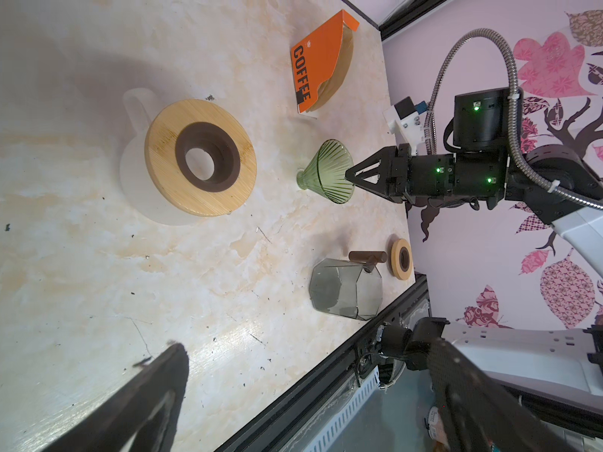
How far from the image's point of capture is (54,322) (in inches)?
8.98

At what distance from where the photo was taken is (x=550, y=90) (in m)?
0.538

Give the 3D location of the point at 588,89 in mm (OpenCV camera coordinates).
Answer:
(602, -267, 500)

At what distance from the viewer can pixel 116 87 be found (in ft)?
0.877

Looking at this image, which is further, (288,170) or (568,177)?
(288,170)

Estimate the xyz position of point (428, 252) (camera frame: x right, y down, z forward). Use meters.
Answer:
(0.401, 0.076, 0.786)

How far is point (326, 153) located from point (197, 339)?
292 mm

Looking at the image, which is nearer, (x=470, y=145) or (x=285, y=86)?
(x=470, y=145)

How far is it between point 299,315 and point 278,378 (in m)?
0.090

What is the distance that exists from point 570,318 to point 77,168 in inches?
36.90

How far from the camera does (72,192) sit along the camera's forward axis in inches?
9.42

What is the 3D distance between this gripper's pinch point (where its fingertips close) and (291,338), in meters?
0.337

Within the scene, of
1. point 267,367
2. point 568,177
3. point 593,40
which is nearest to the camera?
point 568,177

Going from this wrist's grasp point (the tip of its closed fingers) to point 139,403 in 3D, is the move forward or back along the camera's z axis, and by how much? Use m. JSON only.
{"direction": "back", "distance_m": 0.026}

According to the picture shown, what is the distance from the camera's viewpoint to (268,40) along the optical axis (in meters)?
0.415

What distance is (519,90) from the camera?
0.875 feet

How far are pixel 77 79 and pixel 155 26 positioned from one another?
112 millimetres

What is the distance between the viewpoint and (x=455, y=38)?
64.5 centimetres

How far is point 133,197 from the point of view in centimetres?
25.9

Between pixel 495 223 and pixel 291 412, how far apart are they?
2.116 ft

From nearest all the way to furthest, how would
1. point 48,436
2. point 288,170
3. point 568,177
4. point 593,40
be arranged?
point 48,436
point 568,177
point 288,170
point 593,40

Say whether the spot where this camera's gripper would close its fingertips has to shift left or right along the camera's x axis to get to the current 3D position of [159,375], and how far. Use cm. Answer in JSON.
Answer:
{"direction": "left", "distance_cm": 4.5}

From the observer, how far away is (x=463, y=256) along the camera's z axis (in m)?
0.718

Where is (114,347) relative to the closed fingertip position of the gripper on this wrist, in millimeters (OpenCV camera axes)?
(-183, 63, 159)

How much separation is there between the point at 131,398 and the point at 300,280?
369 mm

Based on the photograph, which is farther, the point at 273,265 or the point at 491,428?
the point at 273,265

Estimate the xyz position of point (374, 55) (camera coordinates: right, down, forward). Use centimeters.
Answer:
(20.3, -44.3, 67.9)
